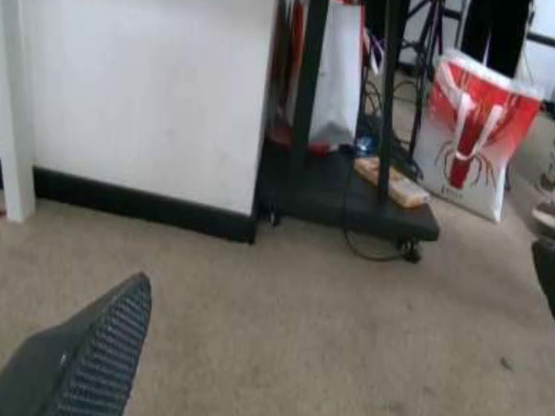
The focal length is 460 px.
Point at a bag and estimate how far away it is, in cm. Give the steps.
Position in the image: (478, 118)
Opposite edges: (424, 118), (514, 150)
Size in the image = sqrt((514 - 424)^2 + (150 - 118)^2) = 96 px
Real size: about 25.0 cm
Distance = focal length * real size / size in the image = 460 * 25.0 / 96 = 119.8 cm
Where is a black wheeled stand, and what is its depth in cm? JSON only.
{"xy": [305, 186], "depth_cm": 101.7}
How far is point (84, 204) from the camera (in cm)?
90.7
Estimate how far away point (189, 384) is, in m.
0.640
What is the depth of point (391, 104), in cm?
97.0
